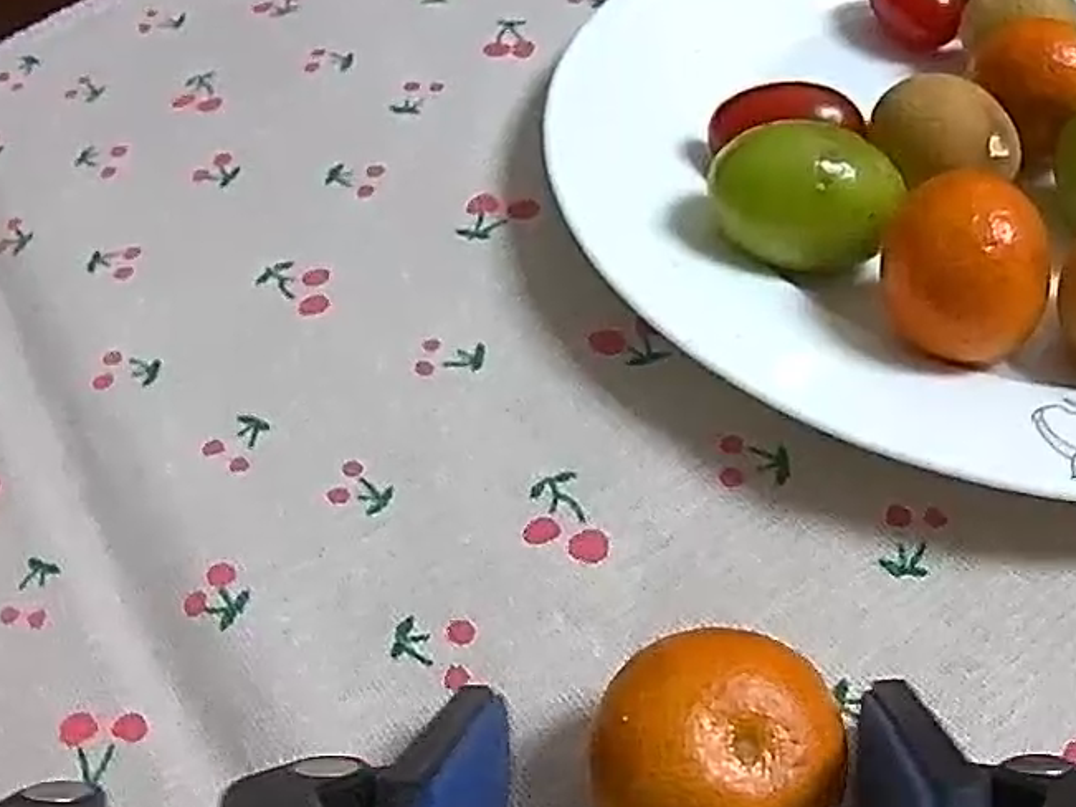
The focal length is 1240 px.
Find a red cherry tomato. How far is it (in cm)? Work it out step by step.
Pixel: (785, 98)
Endpoints: (708, 124), (850, 102)
Apparent span = sqrt((850 - 708)^2 + (124 - 102)^2) = 144 px
Physical span: about 2.8 cm
Depth = focal length * physical span / apparent span = 1240 * 2.8 / 144 = 24.1 cm
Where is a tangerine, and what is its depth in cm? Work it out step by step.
Pixel: (721, 733)
Endpoints: (589, 753), (845, 753)
Apparent span = 845 - 589 = 256 px
Physical span: about 3.1 cm
Depth = focal length * physical span / apparent span = 1240 * 3.1 / 256 = 15.0 cm
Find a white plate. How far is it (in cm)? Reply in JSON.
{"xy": [767, 2], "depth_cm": 28.6}
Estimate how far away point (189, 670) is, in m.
0.17
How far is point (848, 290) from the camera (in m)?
0.22
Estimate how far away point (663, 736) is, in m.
0.14
